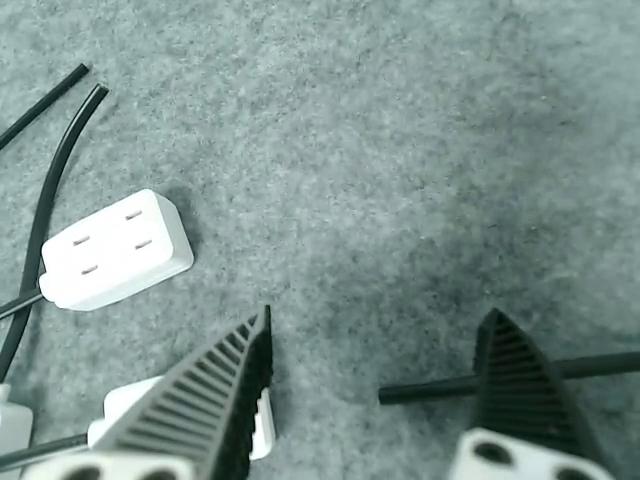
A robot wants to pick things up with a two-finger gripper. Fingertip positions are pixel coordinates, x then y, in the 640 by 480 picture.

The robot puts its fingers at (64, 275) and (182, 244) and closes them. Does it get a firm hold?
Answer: No

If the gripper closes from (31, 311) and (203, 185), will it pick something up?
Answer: Yes

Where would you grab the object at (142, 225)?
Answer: [[106, 204], [138, 321]]

